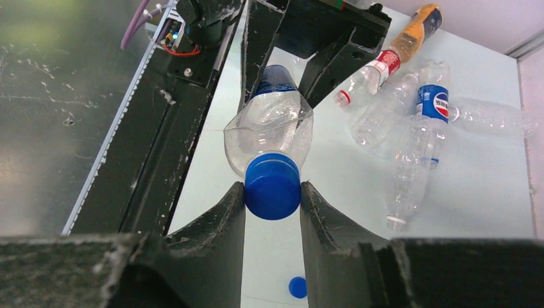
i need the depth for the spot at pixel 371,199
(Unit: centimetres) Approx. 50.5 cm
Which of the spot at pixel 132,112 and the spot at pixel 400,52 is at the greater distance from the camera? The spot at pixel 400,52
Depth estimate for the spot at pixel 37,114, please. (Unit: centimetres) Approx. 41.4 cm
